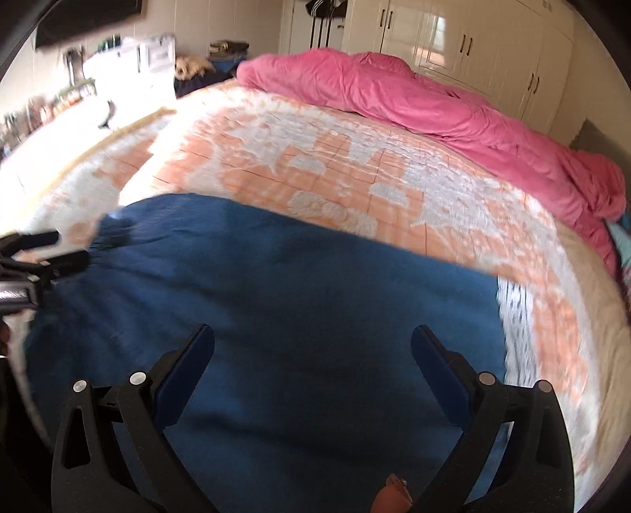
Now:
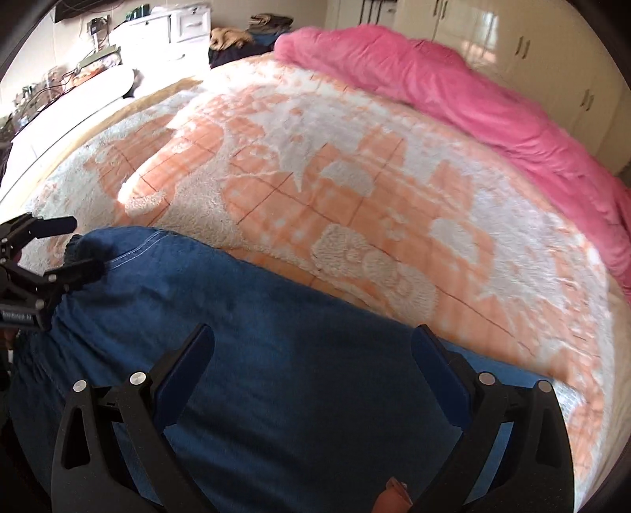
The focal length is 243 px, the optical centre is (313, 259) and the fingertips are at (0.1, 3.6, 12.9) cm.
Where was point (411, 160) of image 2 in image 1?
[354, 151]
